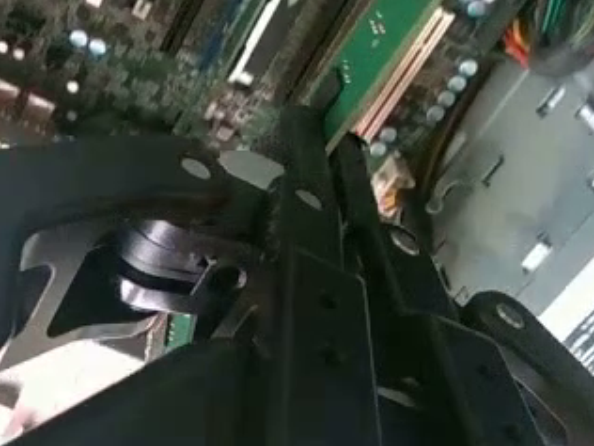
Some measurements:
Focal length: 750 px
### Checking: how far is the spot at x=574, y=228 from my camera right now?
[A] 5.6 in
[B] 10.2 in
B

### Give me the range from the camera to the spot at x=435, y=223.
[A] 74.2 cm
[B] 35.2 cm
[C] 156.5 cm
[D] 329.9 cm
B

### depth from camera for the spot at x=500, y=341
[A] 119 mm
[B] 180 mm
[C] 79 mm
A

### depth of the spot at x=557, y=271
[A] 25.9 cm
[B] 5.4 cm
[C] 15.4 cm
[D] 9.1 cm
A

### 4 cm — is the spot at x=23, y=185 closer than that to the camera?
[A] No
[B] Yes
A

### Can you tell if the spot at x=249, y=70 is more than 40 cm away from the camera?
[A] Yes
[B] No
B

